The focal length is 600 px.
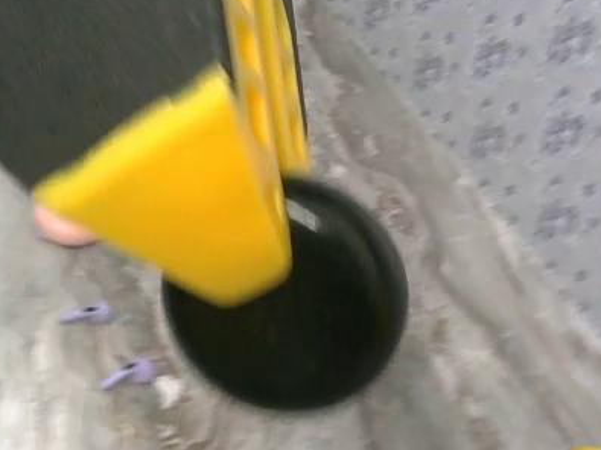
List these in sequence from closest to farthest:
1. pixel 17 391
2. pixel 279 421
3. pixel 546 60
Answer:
pixel 17 391 → pixel 279 421 → pixel 546 60

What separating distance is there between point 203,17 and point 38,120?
2.9cm

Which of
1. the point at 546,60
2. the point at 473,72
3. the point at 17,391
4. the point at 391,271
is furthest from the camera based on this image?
the point at 473,72

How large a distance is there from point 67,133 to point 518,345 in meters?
0.501

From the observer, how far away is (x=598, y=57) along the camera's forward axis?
1.848 ft

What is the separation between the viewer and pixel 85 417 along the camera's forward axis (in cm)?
33.1

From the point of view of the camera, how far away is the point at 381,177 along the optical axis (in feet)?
1.973

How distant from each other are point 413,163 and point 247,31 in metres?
0.557

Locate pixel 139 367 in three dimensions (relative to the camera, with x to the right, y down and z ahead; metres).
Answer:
(-0.099, 0.087, 0.357)

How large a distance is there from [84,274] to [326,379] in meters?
0.320

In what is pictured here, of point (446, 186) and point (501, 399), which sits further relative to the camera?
point (446, 186)

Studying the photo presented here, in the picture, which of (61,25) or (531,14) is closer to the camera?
(61,25)

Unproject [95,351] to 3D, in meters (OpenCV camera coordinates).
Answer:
(-0.127, 0.079, 0.360)

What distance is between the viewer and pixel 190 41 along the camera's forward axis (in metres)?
0.083

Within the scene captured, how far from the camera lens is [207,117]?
0.275ft

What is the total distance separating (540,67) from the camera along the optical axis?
1.997ft

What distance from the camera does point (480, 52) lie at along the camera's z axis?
66.0 cm

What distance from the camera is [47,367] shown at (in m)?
0.341

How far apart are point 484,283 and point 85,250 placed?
356mm

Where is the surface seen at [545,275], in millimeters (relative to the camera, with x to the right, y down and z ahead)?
(247, 52, 605)

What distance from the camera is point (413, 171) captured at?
63.2 centimetres

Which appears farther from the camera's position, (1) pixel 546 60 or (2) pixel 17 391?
(1) pixel 546 60
